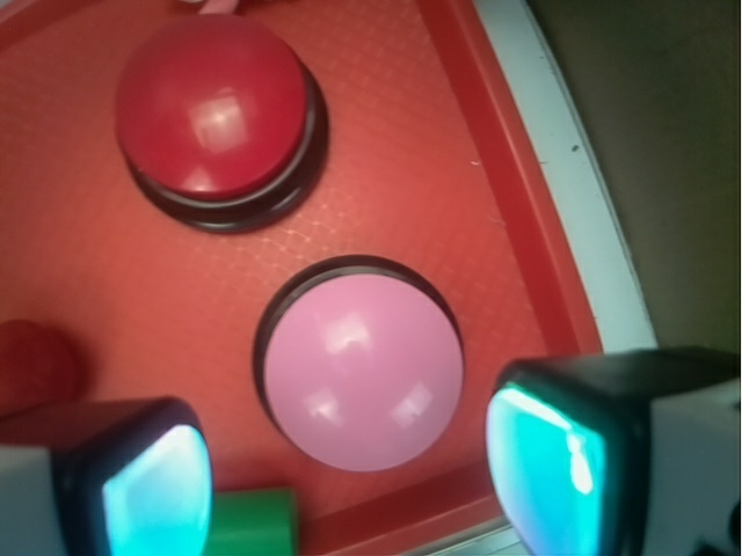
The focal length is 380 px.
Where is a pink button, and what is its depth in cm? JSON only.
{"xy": [361, 367], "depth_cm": 13.3}
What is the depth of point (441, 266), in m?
0.174
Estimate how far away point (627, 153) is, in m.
0.165
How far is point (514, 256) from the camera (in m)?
0.175
